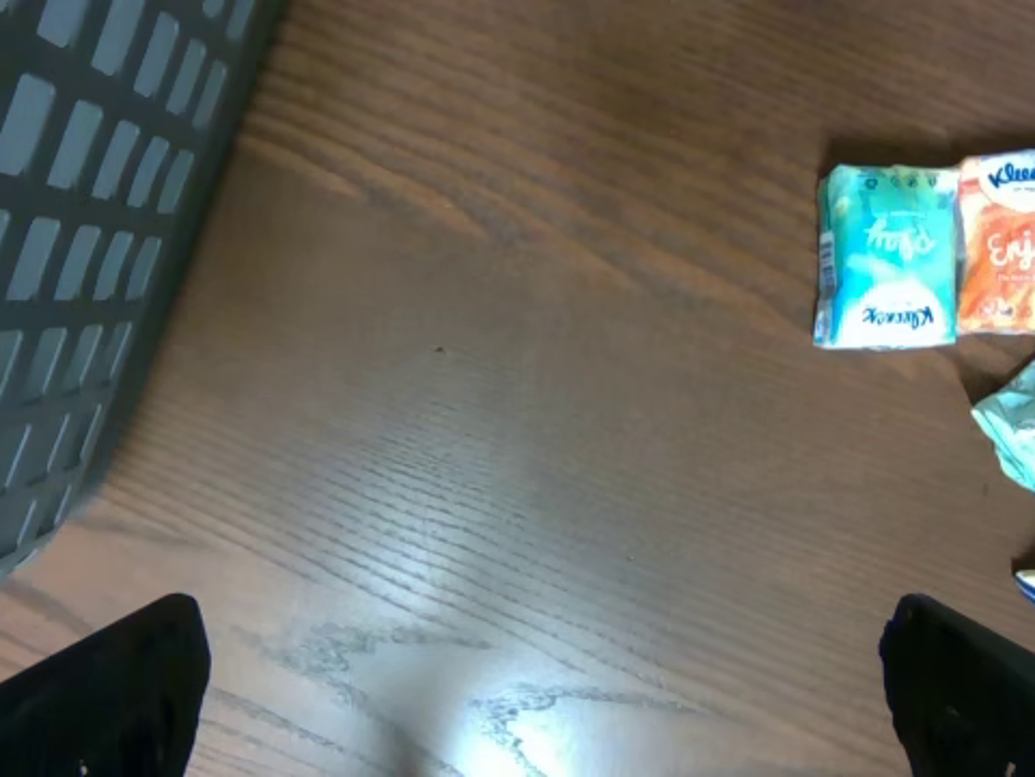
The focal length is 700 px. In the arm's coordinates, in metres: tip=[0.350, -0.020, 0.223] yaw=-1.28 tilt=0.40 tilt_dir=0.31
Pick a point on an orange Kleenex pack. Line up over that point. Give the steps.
Orange Kleenex pack: at (1029, 191)
Where the gripper would land: (539, 433)
Gap right in the picture ≈ 0.196 m
Gap up in the picture ≈ 0.105 m
Picture right, in the arm's axes = (cos(yaw), sin(yaw)) = (cos(-1.28), sin(-1.28)) = (0.287, -0.958)
Picture up, in the arm's axes = (-sin(yaw), cos(yaw)) = (0.958, 0.287)
Move = gap right × picture right + gap up × picture up = 0.196 × (0.287, -0.958) + 0.105 × (0.958, 0.287) = (0.157, -0.158) m
New position = tip + move = (0.350, -0.020) + (0.157, -0.158) = (0.507, -0.178) m
Length of the move = √(0.157² + (-0.158)²) = 0.223 m
Already lined up (within 0.02 m)? 0.223 ≥ 0.02, so no
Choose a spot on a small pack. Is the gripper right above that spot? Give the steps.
Small pack: at (889, 238)
Where the gripper would land: (539, 433)
Gap right in the picture ≈ 0.141 m
Gap up in the picture ≈ 0.085 m
Picture right, in the arm's axes = (cos(yaw), sin(yaw)) = (cos(-1.28), sin(-1.28)) = (0.287, -0.958)
Picture up, in the arm's axes = (-sin(yaw), cos(yaw)) = (0.958, 0.287)
Move = gap right × picture right + gap up × picture up = 0.141 × (0.287, -0.958) + 0.085 × (0.958, 0.287) = (0.122, -0.111) m
New position = tip + move = (0.350, -0.020) + (0.122, -0.111) = (0.472, -0.131) m
Length of the move = √(0.122² + (-0.111)²) = 0.165 m
Lined up (within 0.02 m)? 0.165 ≥ 0.02, so no
